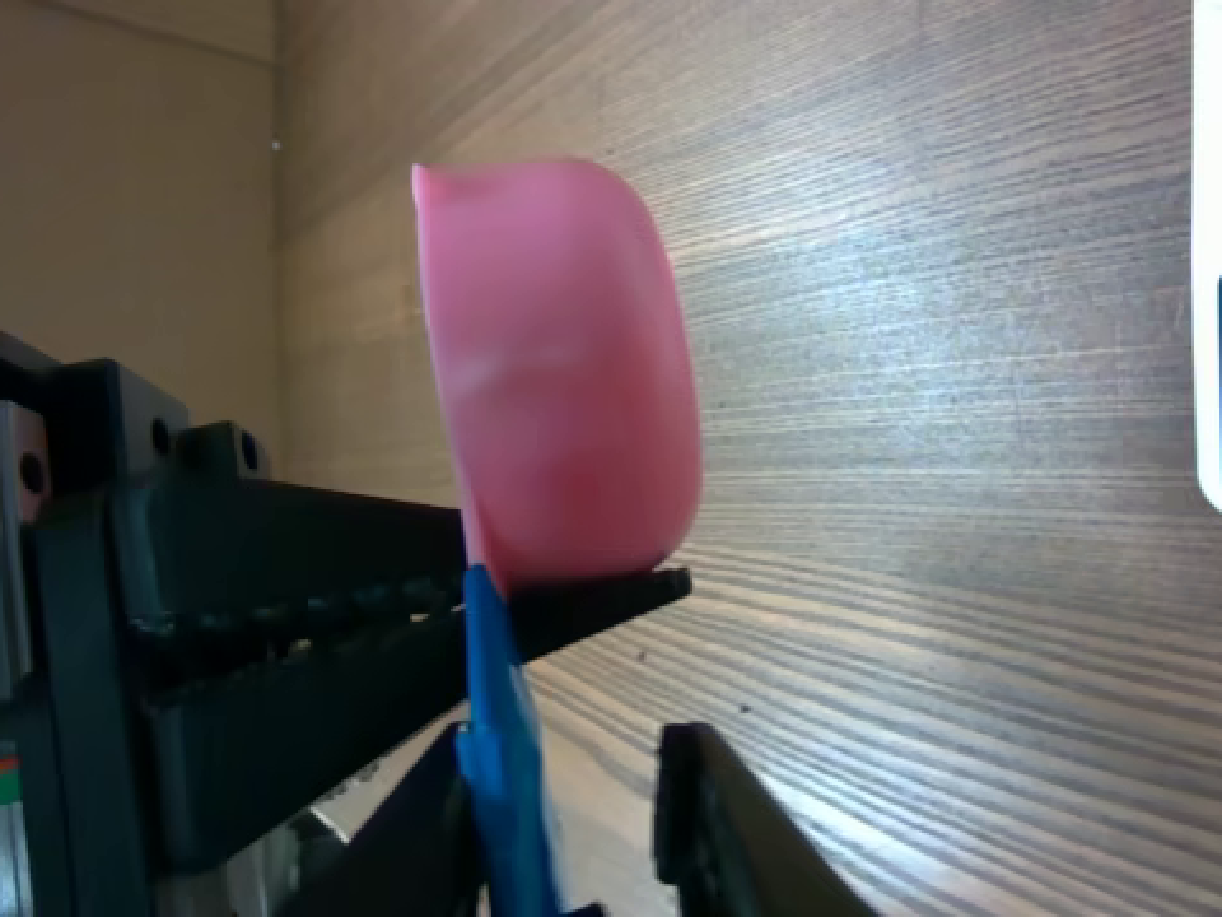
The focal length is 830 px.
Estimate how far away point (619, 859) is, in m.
0.405
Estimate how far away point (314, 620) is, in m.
0.111
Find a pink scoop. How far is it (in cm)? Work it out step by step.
Position in the image: (551, 294)
Edges: (530, 164), (595, 574)
Size in the image = sqrt((595 - 530)^2 + (574 - 164)^2) = 415 px
True size ≈ 5.9 cm
Distance from the camera = focal length * true size / size in the image = 830 * 5.9 / 415 = 11.8 cm
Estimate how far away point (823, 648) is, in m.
0.308
